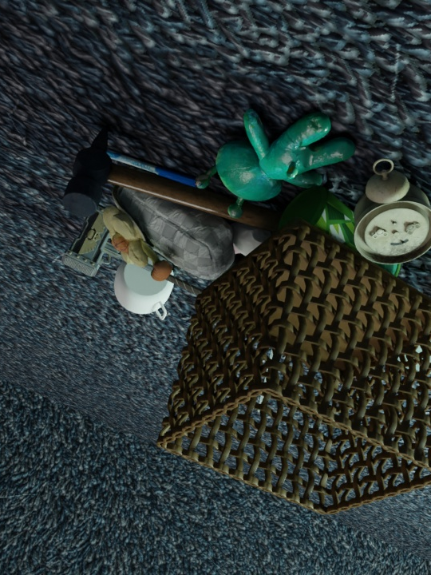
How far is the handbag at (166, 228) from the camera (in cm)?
97.5
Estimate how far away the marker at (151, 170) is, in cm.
95.3
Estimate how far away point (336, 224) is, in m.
0.852
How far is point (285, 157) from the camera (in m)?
0.774
